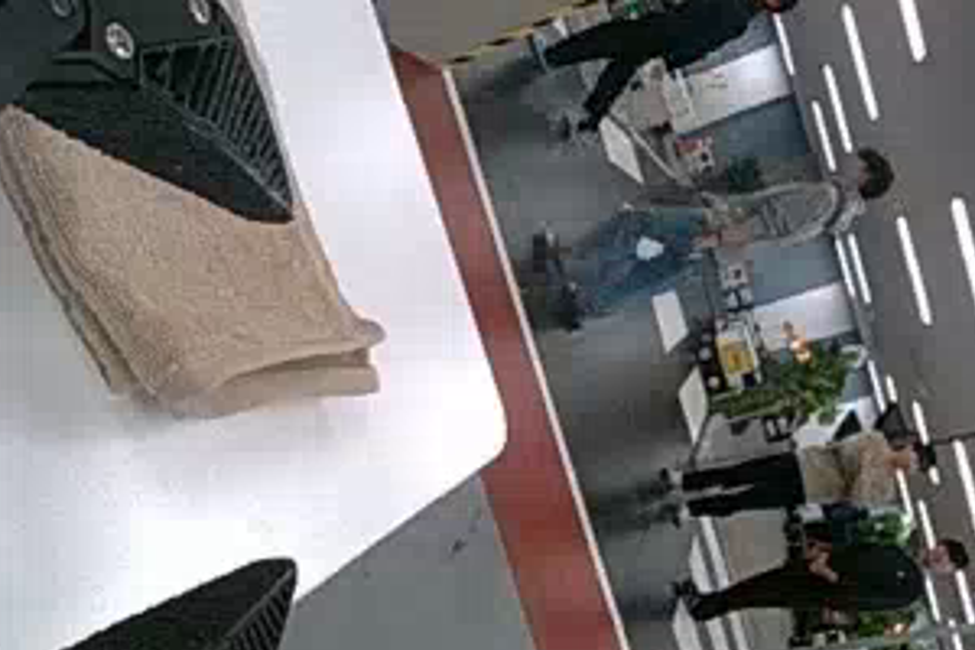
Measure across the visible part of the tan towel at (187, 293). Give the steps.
Actual size: about 16.7 cm
Opposite edges: (29, 237), (369, 359)
Size in the image = sqrt((369 - 29)^2 + (359 - 237)^2) = 361 px
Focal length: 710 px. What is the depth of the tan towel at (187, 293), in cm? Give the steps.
Distance = focal length * actual size / size in the image = 710 * 16.7 / 361 = 32.8 cm
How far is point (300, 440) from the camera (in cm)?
39.5
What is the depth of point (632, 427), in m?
4.787
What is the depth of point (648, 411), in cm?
545.7
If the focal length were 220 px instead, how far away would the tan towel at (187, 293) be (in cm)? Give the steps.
Distance = focal length * actual size / size in the image = 220 * 16.7 / 361 = 10.2 cm
